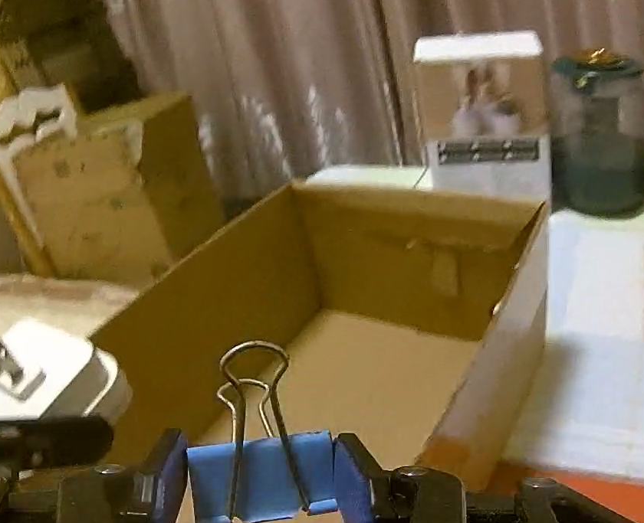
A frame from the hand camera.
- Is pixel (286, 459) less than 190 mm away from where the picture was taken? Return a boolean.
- True
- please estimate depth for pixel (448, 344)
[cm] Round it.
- About 45 cm from the camera.
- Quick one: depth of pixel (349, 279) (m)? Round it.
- I'd say 0.49 m.
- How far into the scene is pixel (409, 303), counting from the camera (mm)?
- 464 mm.
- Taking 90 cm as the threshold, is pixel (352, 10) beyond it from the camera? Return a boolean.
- True
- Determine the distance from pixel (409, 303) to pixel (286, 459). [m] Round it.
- approx 0.35 m
